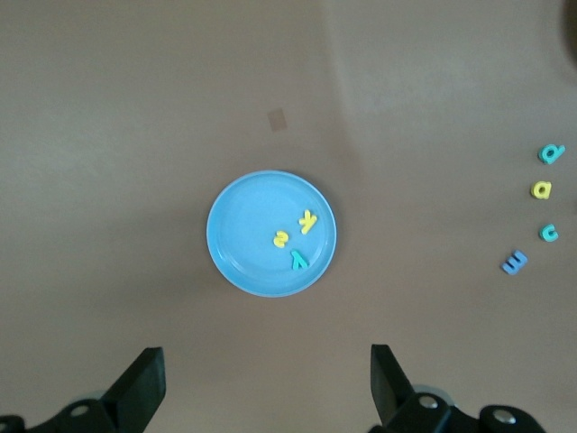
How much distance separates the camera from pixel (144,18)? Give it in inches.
19.4 in
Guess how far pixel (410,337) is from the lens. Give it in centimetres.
59.4 cm
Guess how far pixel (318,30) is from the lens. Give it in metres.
0.494 m
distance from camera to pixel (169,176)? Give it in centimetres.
54.0 cm
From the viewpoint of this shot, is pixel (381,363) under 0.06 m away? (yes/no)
no
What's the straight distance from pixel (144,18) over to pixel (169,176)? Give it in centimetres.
22.5 cm
